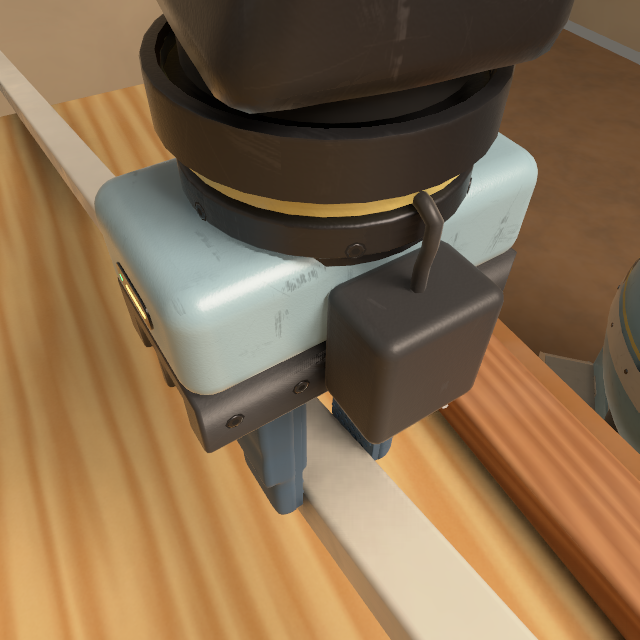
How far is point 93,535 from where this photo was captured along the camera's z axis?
348 millimetres

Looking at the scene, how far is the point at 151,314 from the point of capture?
0.380 feet

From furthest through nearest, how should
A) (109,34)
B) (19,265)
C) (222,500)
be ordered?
1. (109,34)
2. (19,265)
3. (222,500)

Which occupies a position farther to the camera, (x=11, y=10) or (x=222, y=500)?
(x=11, y=10)

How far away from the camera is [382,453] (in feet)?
0.75

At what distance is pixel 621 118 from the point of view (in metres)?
2.23

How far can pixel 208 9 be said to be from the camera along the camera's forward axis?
0.08 metres

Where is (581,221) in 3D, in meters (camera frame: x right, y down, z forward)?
(0.806, -0.303, 1.805)

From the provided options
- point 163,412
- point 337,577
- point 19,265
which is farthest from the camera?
point 19,265

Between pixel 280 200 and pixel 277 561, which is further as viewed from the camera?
pixel 277 561

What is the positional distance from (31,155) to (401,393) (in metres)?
0.63

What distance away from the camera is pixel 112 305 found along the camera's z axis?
47.7 cm

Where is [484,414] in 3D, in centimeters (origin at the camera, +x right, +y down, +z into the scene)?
(10.4, 6.0, 37.0)

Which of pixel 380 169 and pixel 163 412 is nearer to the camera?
pixel 380 169

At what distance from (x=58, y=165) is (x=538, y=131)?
2.04 m

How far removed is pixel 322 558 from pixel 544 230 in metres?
1.64

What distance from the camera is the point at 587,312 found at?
154.3 cm

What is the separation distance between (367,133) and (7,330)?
0.45m

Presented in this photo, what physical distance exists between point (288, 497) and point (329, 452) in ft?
0.09

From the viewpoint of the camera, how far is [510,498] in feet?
1.19

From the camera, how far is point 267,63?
7.6 centimetres

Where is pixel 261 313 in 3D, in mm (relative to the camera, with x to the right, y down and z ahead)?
(-11, -1, 113)

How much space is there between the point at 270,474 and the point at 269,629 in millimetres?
173
